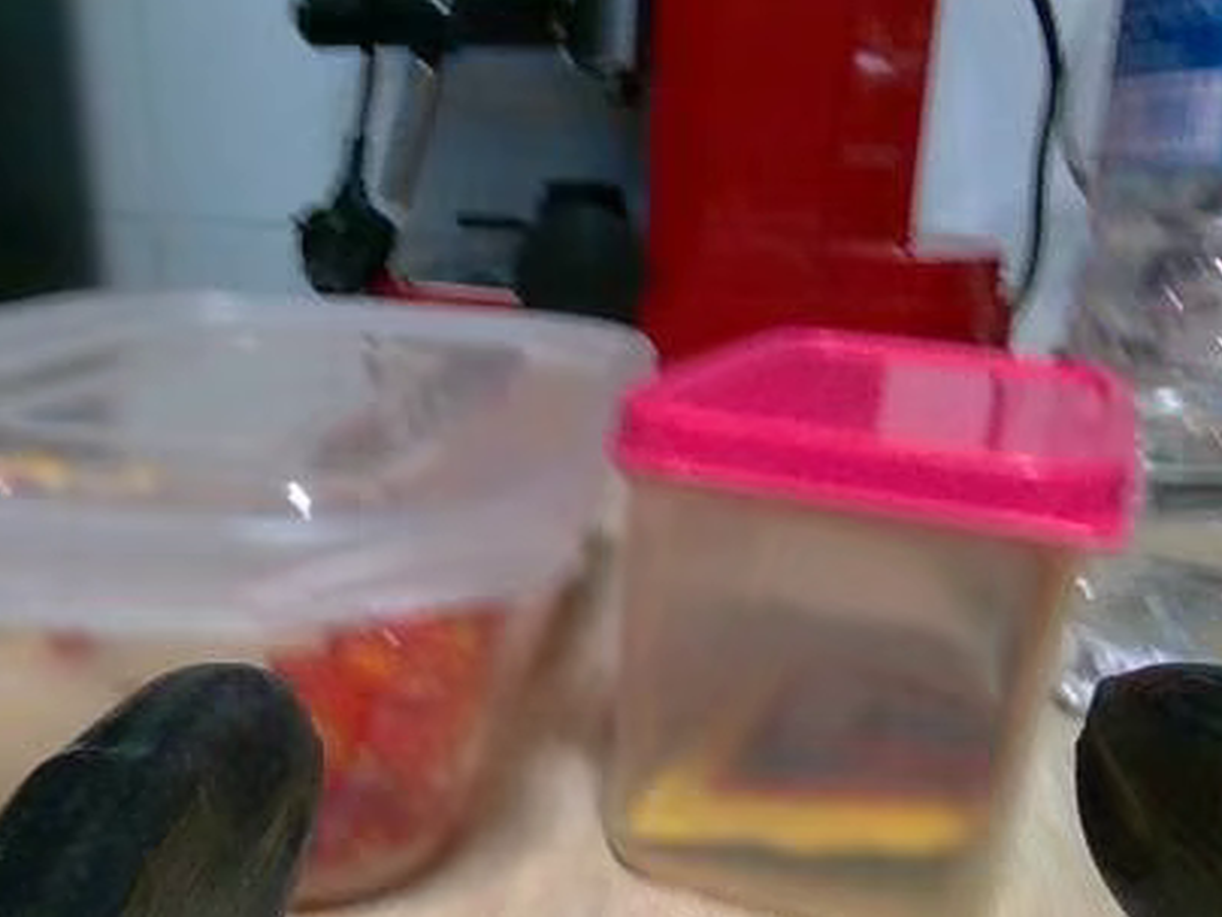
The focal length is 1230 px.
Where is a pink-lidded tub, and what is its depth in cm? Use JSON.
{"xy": [872, 631], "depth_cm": 15.1}
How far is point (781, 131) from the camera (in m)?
0.443
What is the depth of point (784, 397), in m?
0.166
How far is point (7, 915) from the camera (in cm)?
6.3
